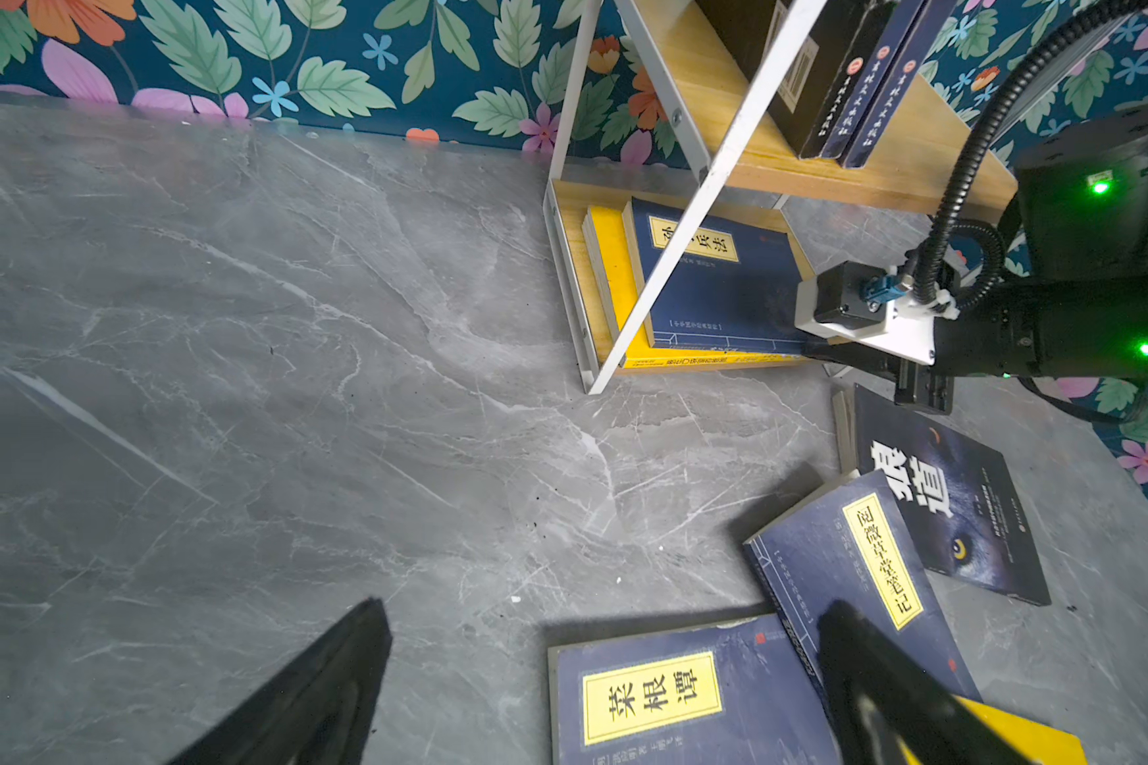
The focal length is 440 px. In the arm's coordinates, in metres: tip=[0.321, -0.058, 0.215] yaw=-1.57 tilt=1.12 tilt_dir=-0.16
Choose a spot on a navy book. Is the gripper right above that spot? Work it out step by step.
Navy book: pixel (657, 700)
Going straight down, the gripper lands at: (500, 680)
Gap right in the image: about 0.091 m
Gap up in the image: about -0.008 m
Image right, in the arm's axes = (cos(yaw), sin(yaw)) = (cos(-1.57), sin(-1.57)) = (0.001, -1.000)
Image up, in the arm's axes = (-sin(yaw), cos(yaw)) = (1.000, 0.001)
Move = gap right * image right + gap up * image up = 0.091 * (0.001, -1.000) + (-0.008) * (1.000, 0.001) = (-0.008, -0.091) m
New position = tip + move = (0.321, -0.058) + (-0.008, -0.091) = (0.313, -0.149) m
Length of the move = sqrt((-0.008)^2 + (-0.091)^2) = 0.091 m
Lined up (within 0.02 m)? 0.091 >= 0.02, so no
